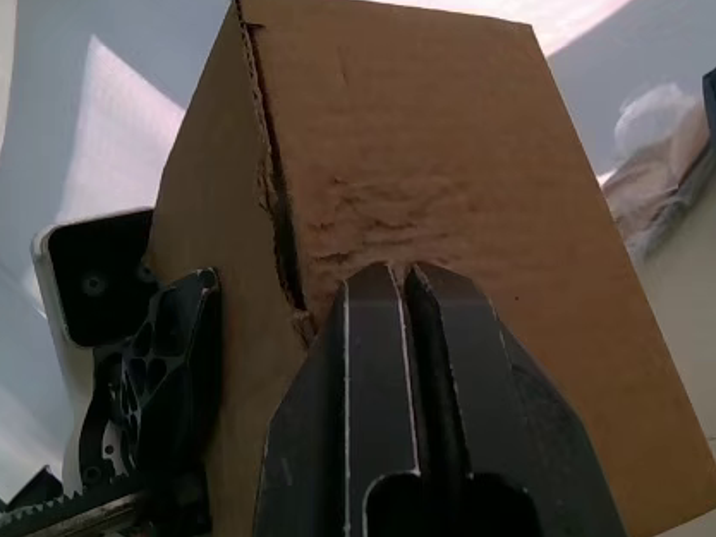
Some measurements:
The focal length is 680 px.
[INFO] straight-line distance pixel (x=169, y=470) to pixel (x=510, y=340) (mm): 127
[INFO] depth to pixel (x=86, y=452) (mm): 203
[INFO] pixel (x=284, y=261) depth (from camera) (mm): 108
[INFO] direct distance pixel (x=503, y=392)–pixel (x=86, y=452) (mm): 170
